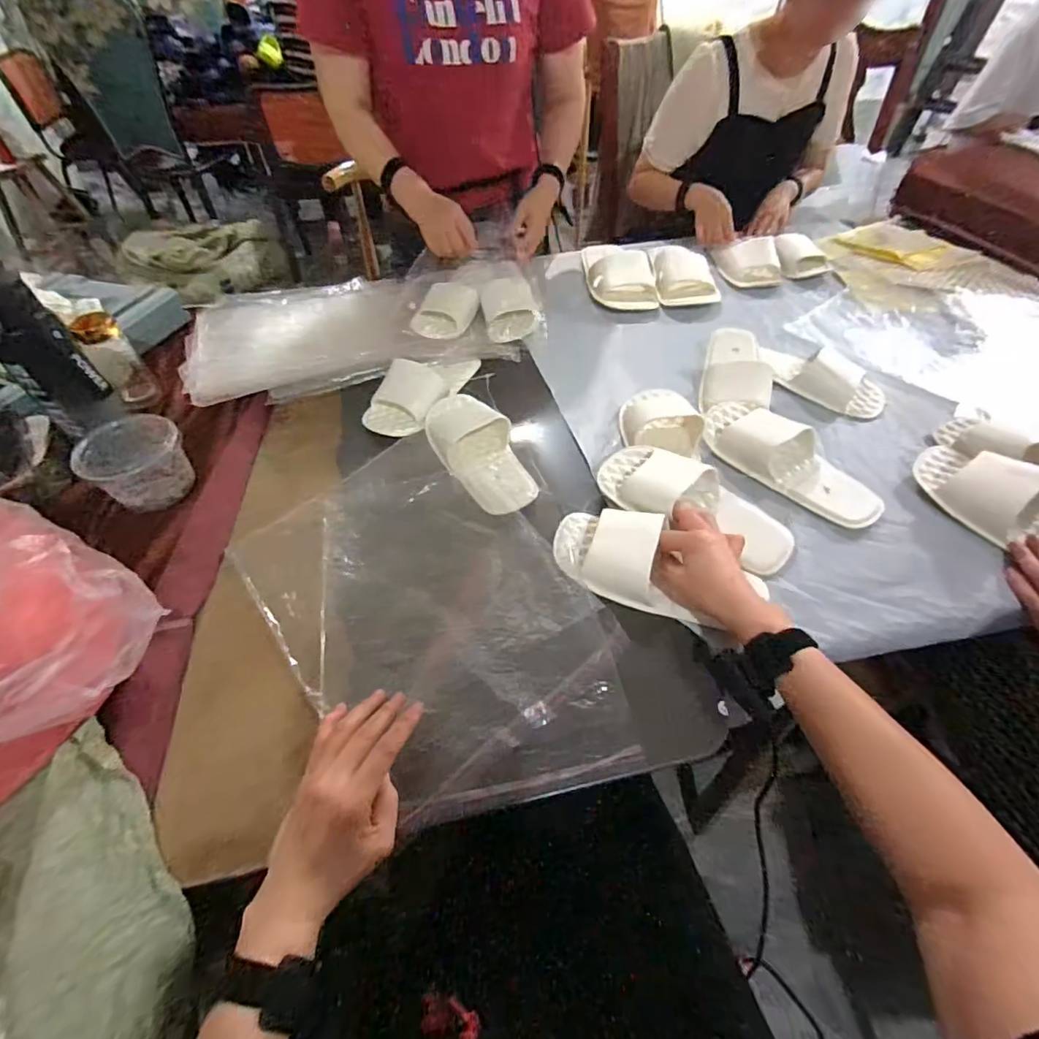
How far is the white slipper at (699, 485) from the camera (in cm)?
60.8
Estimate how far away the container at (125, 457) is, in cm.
64.7
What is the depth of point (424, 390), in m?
0.742
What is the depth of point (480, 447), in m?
0.668
